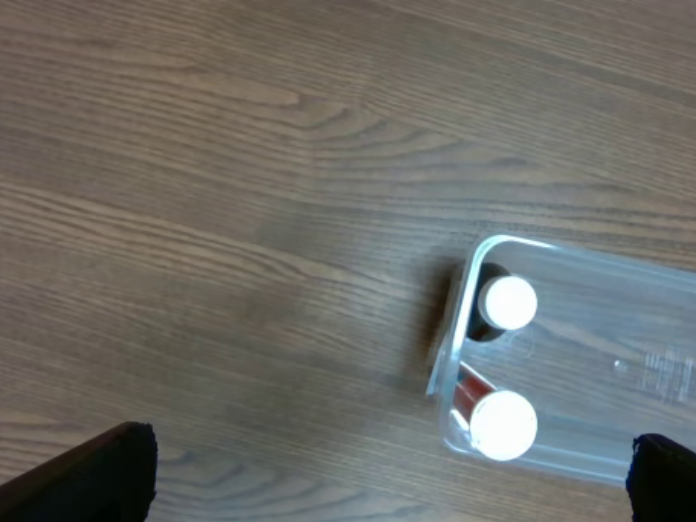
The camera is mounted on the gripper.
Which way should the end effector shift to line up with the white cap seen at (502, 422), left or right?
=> That's right.
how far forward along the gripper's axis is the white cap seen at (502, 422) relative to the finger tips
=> 118 mm ahead.
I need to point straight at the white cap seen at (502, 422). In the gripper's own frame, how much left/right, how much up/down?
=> It's 56 mm to the right and 101 mm down in the gripper's frame.
